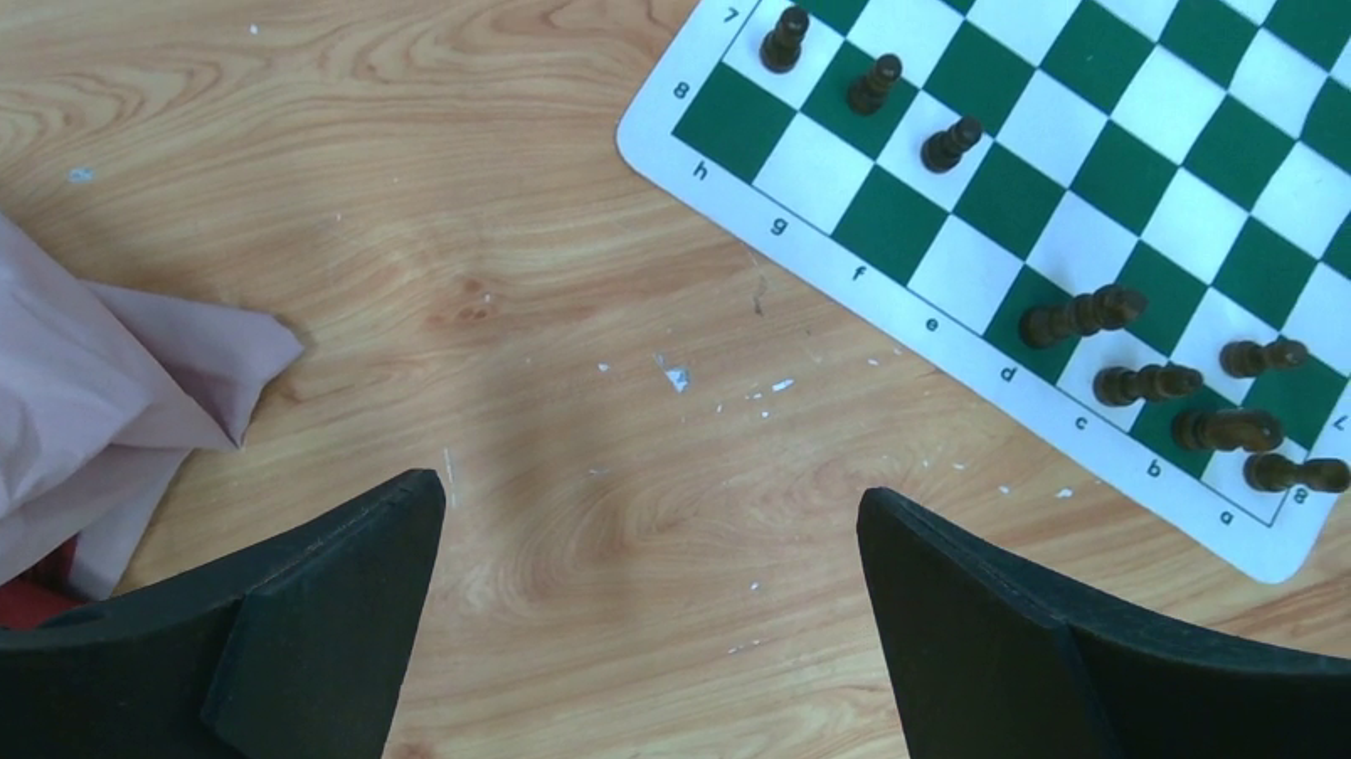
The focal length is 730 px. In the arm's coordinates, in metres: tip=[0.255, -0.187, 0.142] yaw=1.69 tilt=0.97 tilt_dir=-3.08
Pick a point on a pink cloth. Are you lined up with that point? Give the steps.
Pink cloth: pixel (90, 377)
Going straight down, the gripper lands at: (618, 486)
Gap right in the picture ≈ -0.144 m
Gap up in the picture ≈ 0.026 m
Picture right, in the arm's axes = (cos(yaw), sin(yaw)) = (cos(1.69), sin(1.69)) = (-0.119, 0.993)
Picture up, in the arm's axes = (-sin(yaw), cos(yaw)) = (-0.993, -0.119)
Move = gap right × picture right + gap up × picture up = -0.144 × (-0.119, 0.993) + 0.026 × (-0.993, -0.119) = (-0.009, -0.146) m
Goal = tip + move = (0.255, -0.187) + (-0.009, -0.146) = (0.246, -0.333) m
Distance to move = √((-0.009)² + (-0.146)²) = 0.146 m
Lined up (within 0.02 m)? 0.146 ≥ 0.02, so no
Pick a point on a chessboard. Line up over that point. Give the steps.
Chessboard: pixel (1040, 172)
Going straight down, the gripper lands at: (618, 486)
Gap right in the picture ≈ 0.172 m
Gap up in the picture ≈ 0.132 m
Picture right, in the arm's axes = (cos(yaw), sin(yaw)) = (cos(1.69), sin(1.69)) = (-0.119, 0.993)
Picture up, in the arm's axes = (-sin(yaw), cos(yaw)) = (-0.993, -0.119)
Move = gap right × picture right + gap up × picture up = 0.172 × (-0.119, 0.993) + 0.132 × (-0.993, -0.119) = (-0.152, 0.155) m
Goal = tip + move = (0.255, -0.187) + (-0.152, 0.155) = (0.103, -0.032) m
Distance to move = √((-0.152)² + 0.155²) = 0.217 m
Lined up before the move (within 0.02 m)? 0.217 ≥ 0.02, so no
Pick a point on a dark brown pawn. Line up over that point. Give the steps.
Dark brown pawn: pixel (1106, 310)
Going straight down, the gripper lands at: (618, 486)
Gap right in the picture ≈ 0.166 m
Gap up in the picture ≈ 0.065 m
Picture right, in the arm's axes = (cos(yaw), sin(yaw)) = (cos(1.69), sin(1.69)) = (-0.119, 0.993)
Picture up, in the arm's axes = (-sin(yaw), cos(yaw)) = (-0.993, -0.119)
Move = gap right × picture right + gap up × picture up = 0.166 × (-0.119, 0.993) + 0.065 × (-0.993, -0.119) = (-0.084, 0.157) m
Goal = tip + move = (0.255, -0.187) + (-0.084, 0.157) = (0.171, -0.030) m
Distance to move = √((-0.084)² + 0.157²) = 0.178 m
Lined up before the move (within 0.02 m)? 0.178 ≥ 0.02, so no
